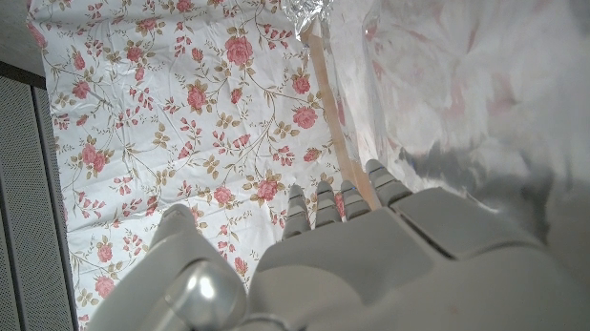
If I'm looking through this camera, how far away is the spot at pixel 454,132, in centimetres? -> 11.3 cm
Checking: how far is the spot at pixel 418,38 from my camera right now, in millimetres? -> 124 mm
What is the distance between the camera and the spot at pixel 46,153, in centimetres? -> 120.0 cm
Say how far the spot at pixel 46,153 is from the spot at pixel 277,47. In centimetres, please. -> 151.3 cm
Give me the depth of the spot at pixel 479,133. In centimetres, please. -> 9.9 cm
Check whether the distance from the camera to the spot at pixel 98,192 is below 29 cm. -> no
